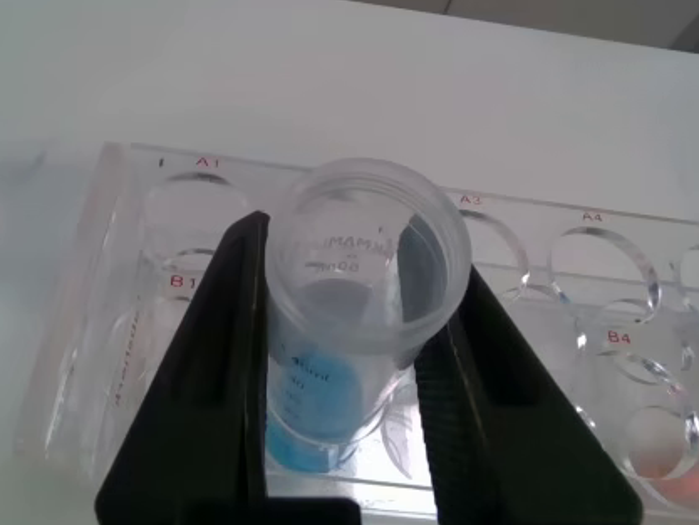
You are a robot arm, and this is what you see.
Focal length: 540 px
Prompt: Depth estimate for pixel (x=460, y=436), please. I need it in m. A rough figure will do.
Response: 0.08 m

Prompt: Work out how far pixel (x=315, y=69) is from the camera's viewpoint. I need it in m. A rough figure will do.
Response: 0.26 m

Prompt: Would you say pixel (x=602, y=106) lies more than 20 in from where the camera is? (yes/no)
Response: No

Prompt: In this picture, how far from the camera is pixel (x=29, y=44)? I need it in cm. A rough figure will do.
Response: 23 cm

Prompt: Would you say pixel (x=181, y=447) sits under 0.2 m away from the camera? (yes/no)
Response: Yes

